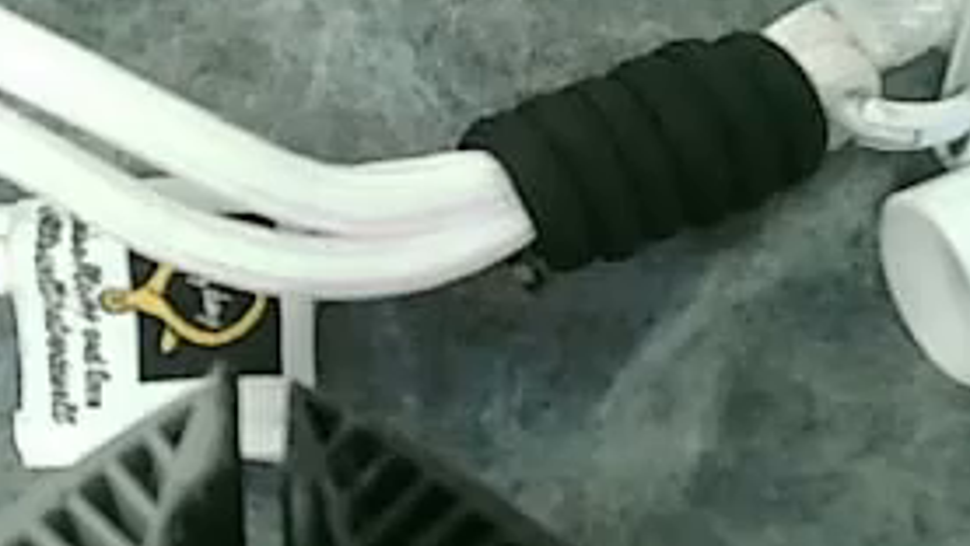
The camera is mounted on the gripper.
gripper aperture needed for the black wrap?
1.8 cm.
From the image, estimate how long the black wrap really is.
Options: 11.0 cm | 3.2 cm | 20.5 cm | 5.9 cm
3.2 cm
What's the depth of the black wrap in this frame?
Options: 15.5 cm | 3.3 cm | 33.7 cm | 7.1 cm
15.5 cm
